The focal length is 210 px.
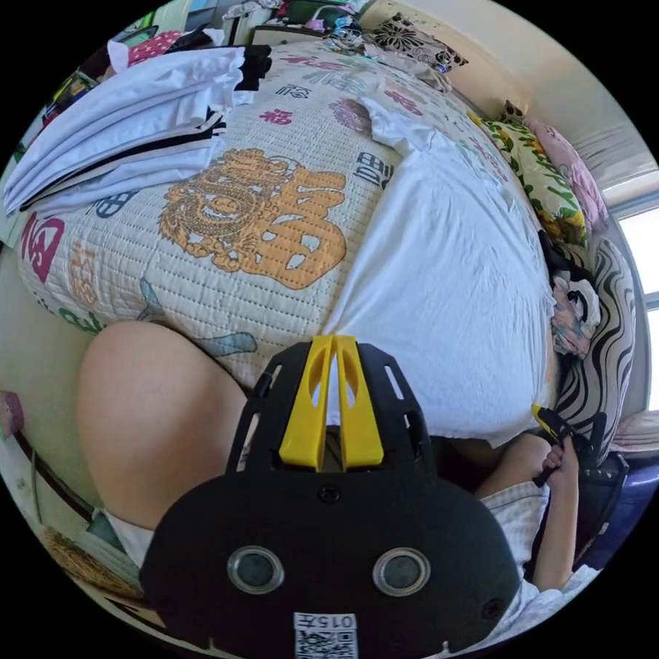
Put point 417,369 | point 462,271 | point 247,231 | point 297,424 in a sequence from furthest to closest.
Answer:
1. point 462,271
2. point 417,369
3. point 247,231
4. point 297,424

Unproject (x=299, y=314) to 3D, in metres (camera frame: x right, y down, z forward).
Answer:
(-0.025, -0.012, 0.172)

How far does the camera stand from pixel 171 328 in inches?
5.64

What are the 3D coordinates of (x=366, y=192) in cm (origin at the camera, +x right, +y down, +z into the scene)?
(4.4, -16.7, 21.6)

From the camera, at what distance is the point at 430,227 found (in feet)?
0.794

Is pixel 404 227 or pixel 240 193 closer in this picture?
pixel 240 193

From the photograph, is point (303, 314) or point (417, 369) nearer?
point (303, 314)

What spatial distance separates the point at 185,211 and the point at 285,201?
3.96 inches

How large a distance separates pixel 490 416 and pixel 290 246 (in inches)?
15.29

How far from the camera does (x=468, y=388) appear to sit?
9.33 inches

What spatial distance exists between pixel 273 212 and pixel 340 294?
4.10 inches

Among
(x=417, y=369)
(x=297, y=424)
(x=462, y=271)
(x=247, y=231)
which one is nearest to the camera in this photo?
(x=297, y=424)

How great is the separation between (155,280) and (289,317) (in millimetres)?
121

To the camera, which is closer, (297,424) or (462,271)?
(297,424)

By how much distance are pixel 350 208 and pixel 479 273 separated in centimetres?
22.6

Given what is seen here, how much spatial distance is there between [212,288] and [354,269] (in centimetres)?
12.8

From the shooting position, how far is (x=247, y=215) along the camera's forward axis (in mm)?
169

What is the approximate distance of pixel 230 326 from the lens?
157 mm

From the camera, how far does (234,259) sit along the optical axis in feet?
0.523

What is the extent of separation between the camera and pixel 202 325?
0.489 ft

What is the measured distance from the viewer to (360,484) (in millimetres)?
47

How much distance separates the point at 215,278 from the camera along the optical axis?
15.1cm

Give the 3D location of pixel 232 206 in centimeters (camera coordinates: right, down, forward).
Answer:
(-9.5, -11.8, 16.5)
